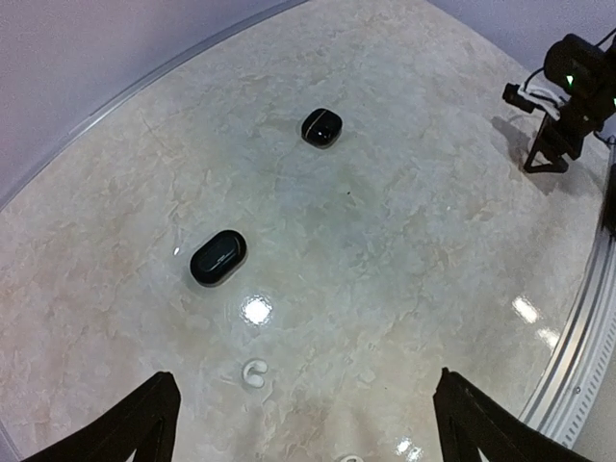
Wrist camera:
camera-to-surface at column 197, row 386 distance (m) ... 0.297
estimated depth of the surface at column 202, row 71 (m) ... 0.459
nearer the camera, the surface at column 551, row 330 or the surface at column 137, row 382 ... surface at column 137, row 382
